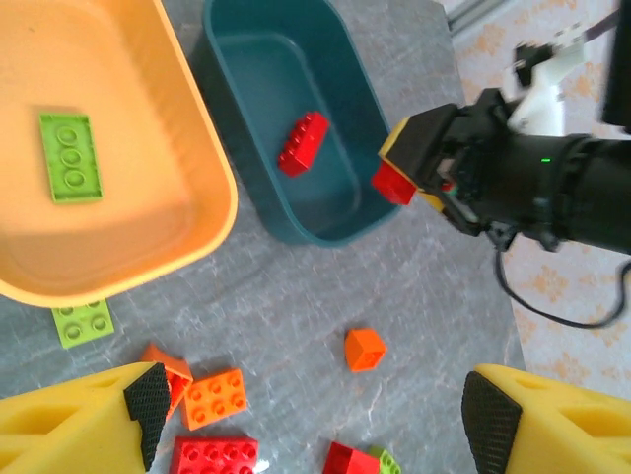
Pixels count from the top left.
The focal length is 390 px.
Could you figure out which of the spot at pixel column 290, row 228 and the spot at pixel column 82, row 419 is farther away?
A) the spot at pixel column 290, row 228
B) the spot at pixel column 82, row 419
A) the spot at pixel column 290, row 228
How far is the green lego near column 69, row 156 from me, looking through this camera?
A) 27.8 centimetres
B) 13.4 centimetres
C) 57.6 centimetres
A) 27.8 centimetres
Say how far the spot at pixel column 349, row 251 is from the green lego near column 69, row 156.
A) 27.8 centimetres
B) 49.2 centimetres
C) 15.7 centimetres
A) 27.8 centimetres
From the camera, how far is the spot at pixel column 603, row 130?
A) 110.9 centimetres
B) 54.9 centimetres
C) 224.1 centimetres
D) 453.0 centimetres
B) 54.9 centimetres
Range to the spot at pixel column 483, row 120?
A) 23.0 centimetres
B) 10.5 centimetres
A) 23.0 centimetres
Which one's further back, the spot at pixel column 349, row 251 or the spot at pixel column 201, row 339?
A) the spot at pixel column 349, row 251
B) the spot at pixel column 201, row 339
A) the spot at pixel column 349, row 251
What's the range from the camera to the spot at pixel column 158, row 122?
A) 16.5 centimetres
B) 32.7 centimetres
B) 32.7 centimetres
